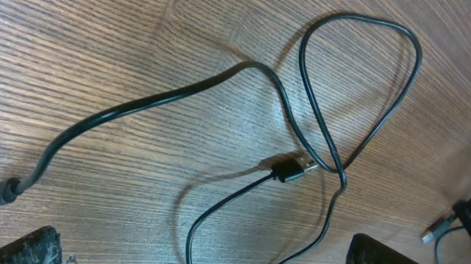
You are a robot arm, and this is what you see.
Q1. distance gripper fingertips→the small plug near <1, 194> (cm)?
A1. 10.3 cm.

